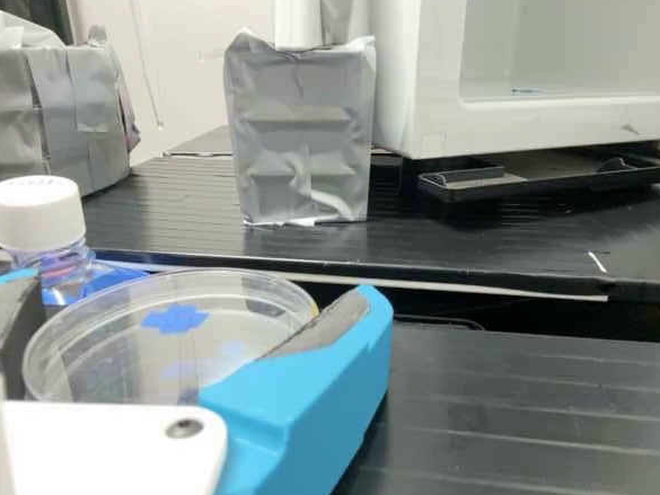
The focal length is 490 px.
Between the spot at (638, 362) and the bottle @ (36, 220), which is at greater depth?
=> bottle @ (36, 220)
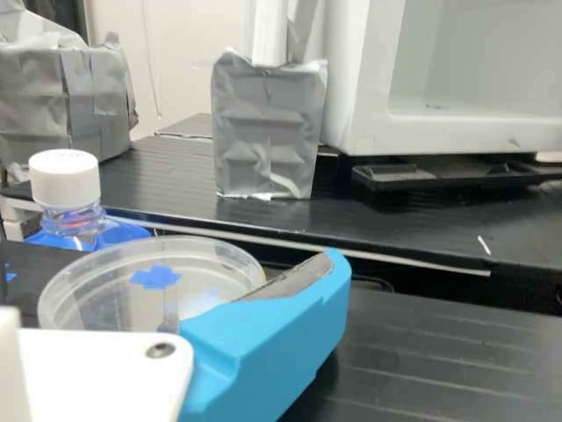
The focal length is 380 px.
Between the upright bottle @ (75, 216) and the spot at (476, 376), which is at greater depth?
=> upright bottle @ (75, 216)
